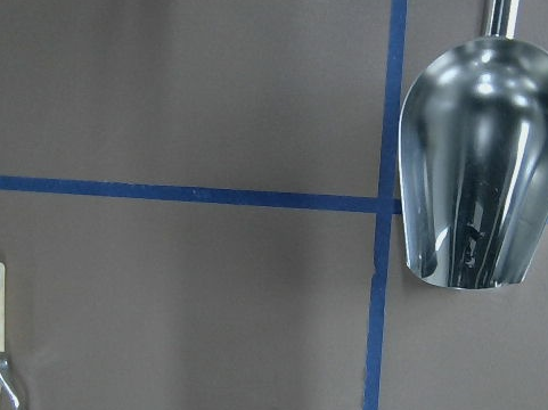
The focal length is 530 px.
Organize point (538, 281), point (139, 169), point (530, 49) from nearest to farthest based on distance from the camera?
point (530, 49)
point (538, 281)
point (139, 169)

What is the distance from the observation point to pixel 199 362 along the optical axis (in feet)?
1.168

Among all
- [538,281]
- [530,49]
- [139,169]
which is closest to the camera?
[530,49]

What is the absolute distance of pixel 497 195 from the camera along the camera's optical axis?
300mm

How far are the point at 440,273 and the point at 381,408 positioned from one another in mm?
98

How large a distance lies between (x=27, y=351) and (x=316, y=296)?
20.6cm

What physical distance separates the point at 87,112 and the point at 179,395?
0.204 metres

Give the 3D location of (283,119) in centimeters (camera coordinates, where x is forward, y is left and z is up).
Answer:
(35.1, -0.6, 5.7)

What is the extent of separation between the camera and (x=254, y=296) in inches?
13.82

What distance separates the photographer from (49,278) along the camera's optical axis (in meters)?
0.375

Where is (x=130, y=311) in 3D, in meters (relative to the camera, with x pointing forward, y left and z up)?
(0.365, 0.098, -0.073)

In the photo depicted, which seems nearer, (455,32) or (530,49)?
(530,49)

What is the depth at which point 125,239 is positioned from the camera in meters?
0.367

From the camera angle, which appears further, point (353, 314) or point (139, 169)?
point (139, 169)

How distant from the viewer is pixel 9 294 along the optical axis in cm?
37.9

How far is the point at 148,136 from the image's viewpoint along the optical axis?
0.366 meters

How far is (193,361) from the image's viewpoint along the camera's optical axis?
0.357 m

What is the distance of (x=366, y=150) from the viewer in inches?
13.44

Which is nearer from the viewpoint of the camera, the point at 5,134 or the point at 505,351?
the point at 505,351

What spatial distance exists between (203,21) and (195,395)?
9.92 inches

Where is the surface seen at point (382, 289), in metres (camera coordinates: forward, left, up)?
(0.337, -0.070, -0.055)

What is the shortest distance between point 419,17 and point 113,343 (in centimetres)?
29.8

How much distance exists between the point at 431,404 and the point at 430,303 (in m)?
0.066
